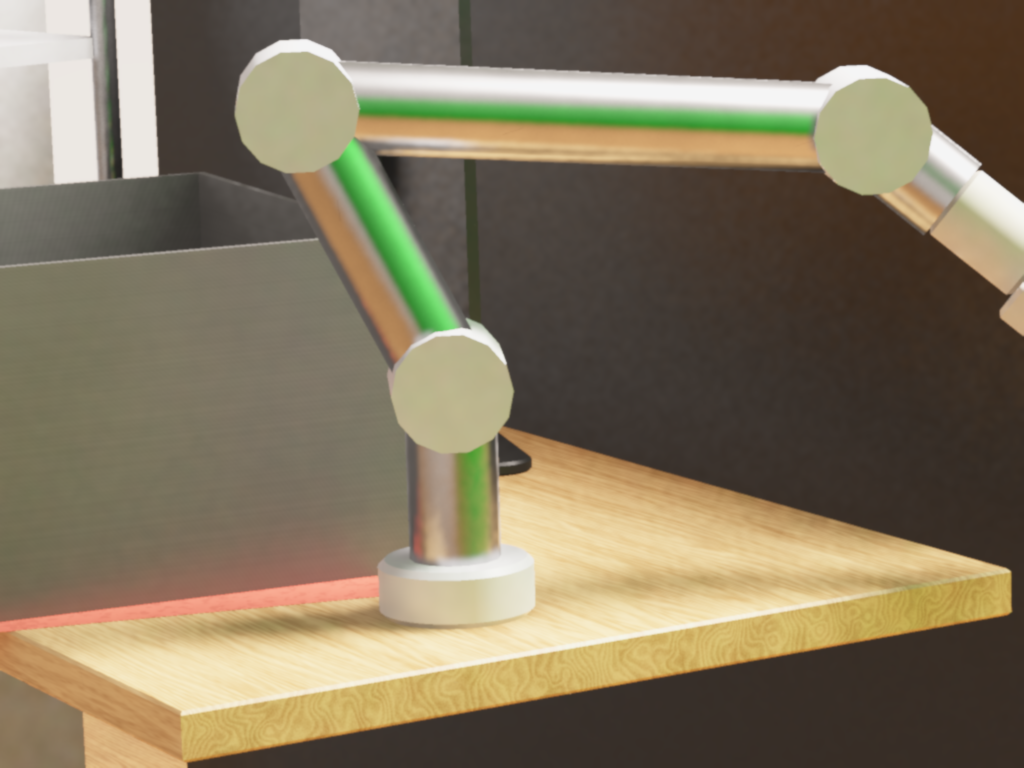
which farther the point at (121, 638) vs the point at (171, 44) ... the point at (171, 44)
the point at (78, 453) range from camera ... 7.8 feet
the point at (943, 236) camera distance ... 7.8 feet
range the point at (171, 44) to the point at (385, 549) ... 4.4 feet
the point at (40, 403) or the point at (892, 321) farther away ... the point at (892, 321)
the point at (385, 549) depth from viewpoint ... 8.1 feet
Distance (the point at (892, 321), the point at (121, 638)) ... 2.2 feet
